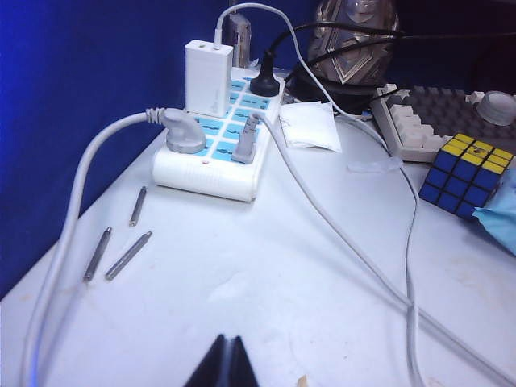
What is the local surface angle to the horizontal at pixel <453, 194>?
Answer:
about 83°
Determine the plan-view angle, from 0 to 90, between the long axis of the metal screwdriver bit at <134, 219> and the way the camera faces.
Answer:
about 6°
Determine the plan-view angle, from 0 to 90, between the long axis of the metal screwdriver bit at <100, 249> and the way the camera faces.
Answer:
about 4°
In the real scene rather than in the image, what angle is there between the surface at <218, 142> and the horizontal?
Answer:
about 0°
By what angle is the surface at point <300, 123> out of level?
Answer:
about 3°
